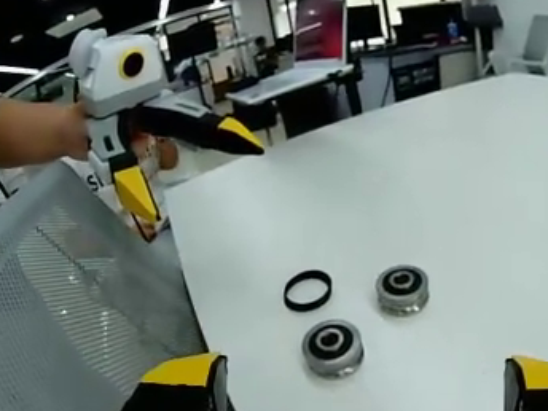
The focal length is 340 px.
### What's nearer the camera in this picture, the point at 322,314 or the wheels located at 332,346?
The wheels located at 332,346 sits closer.

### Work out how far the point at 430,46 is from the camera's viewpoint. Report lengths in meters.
Estimated at 1.808 meters.

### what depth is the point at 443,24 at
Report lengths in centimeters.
Roughly 218.1 centimeters from the viewpoint.

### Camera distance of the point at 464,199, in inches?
The depth is 13.0 inches.

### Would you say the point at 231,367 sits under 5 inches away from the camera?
no

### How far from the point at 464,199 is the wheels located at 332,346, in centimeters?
Approximately 23.1 centimeters.

